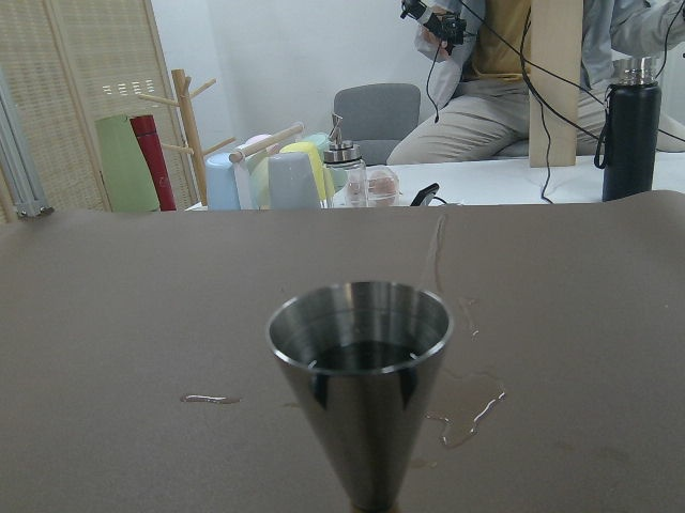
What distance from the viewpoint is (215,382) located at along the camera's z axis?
30.8 cm

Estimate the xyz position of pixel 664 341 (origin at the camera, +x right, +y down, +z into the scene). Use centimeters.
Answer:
(18.9, 4.9, 29.3)

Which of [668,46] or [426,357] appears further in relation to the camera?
[668,46]

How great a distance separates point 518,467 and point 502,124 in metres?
1.32

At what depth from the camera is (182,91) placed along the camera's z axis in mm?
933

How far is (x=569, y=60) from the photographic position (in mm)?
997

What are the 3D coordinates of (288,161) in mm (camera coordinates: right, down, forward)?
(-74, -132, 671)

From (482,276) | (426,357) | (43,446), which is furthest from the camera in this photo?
(482,276)

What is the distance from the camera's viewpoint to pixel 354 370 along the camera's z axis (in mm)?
141

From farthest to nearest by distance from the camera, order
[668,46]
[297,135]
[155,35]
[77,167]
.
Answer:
[155,35] > [77,167] > [668,46] > [297,135]

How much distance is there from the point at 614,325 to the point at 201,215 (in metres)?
0.51

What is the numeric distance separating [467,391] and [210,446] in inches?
5.50

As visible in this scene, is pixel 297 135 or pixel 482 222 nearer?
pixel 482 222

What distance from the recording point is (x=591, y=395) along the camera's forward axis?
0.26 m

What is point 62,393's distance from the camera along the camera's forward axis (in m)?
0.32

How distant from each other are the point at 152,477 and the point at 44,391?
0.424ft

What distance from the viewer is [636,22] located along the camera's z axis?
1.27 meters

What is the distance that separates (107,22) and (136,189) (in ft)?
3.58

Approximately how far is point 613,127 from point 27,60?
1.38 meters

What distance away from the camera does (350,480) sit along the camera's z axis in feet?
0.46

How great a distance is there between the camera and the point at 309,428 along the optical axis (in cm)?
26.1

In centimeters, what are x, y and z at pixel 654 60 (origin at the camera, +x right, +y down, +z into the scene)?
(46.2, -29.6, 73.5)

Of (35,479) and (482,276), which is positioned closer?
(35,479)
